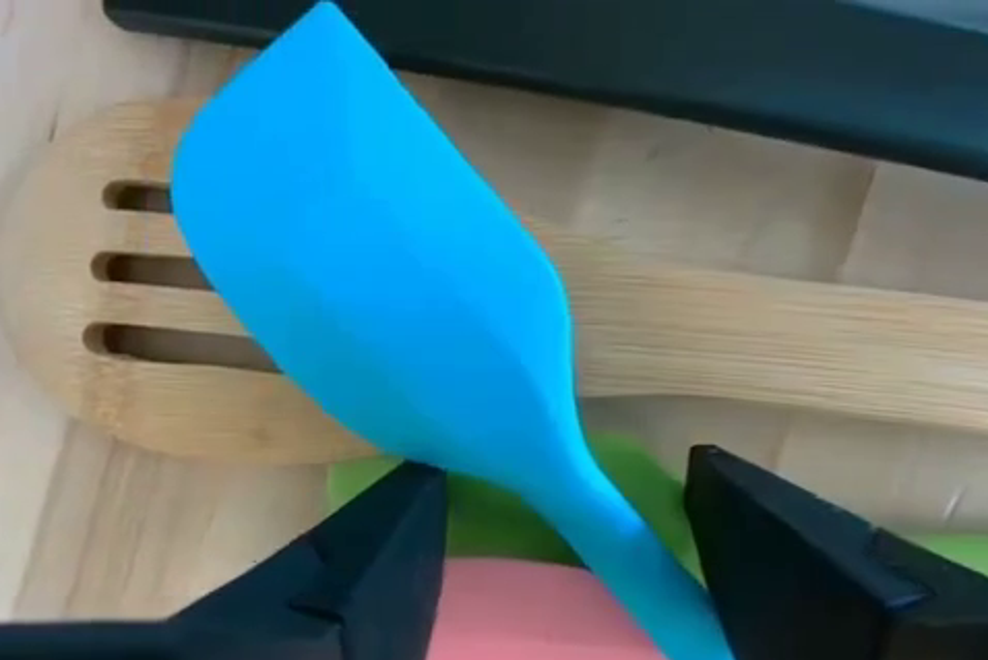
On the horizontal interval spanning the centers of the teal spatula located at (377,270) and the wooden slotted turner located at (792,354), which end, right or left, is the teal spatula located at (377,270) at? left
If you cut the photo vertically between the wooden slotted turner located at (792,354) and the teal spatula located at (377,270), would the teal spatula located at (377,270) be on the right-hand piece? no
